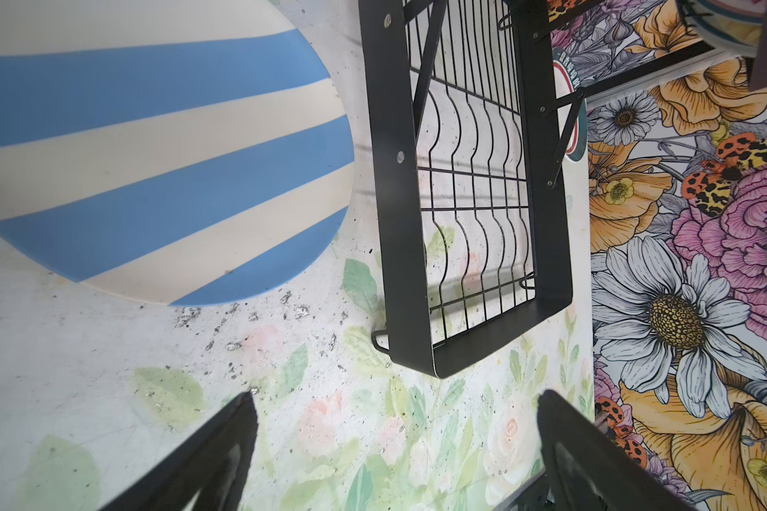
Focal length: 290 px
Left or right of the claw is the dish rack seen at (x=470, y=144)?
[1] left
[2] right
[2] right
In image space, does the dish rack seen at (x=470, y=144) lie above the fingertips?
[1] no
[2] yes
[2] yes
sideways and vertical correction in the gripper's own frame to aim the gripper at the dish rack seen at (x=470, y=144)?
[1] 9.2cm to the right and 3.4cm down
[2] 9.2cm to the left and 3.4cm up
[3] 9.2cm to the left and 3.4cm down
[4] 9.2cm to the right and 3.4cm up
[4] 9.2cm to the right and 3.4cm up
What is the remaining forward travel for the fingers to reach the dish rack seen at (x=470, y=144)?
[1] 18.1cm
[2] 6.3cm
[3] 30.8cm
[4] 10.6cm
[3] 30.8cm
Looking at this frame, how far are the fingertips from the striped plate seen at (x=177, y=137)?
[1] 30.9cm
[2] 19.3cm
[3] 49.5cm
[2] 19.3cm
